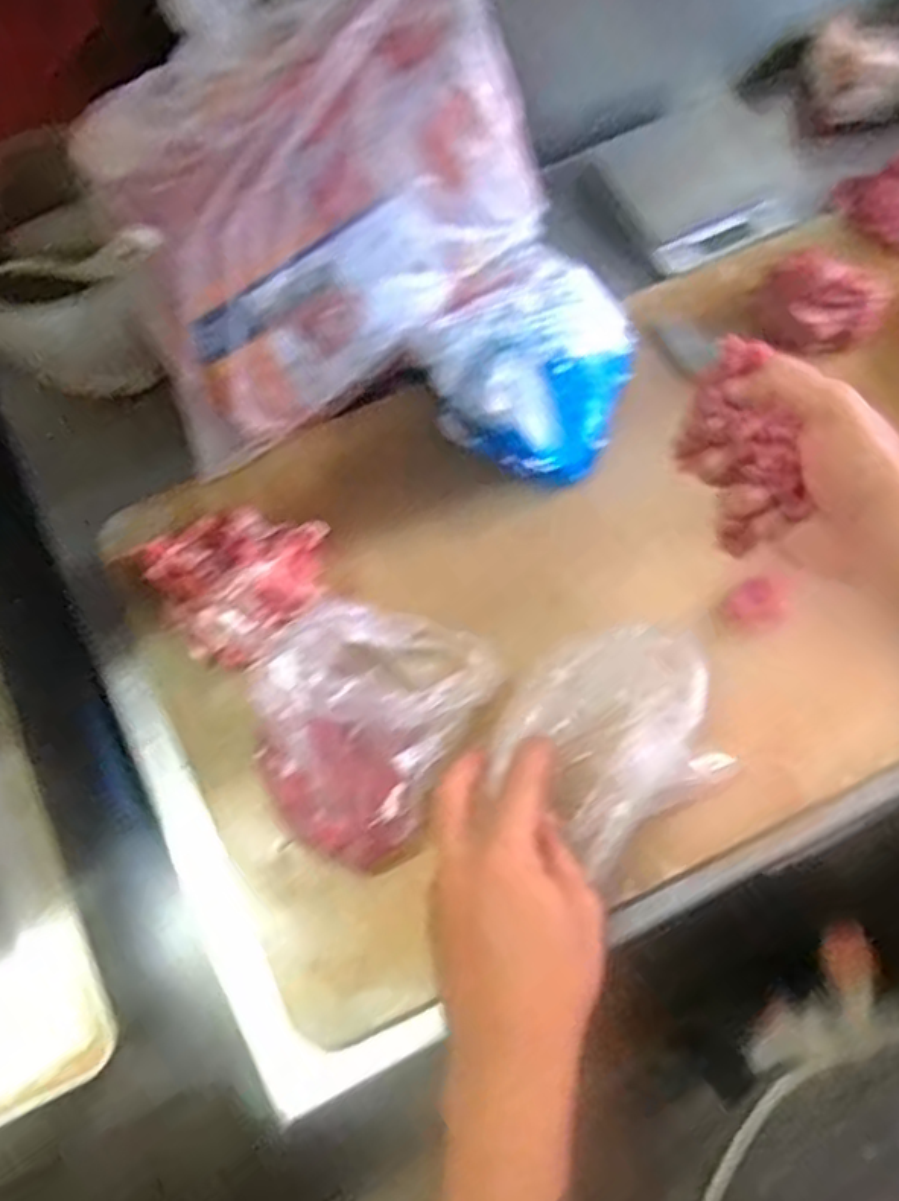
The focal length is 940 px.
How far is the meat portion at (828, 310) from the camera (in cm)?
61.9
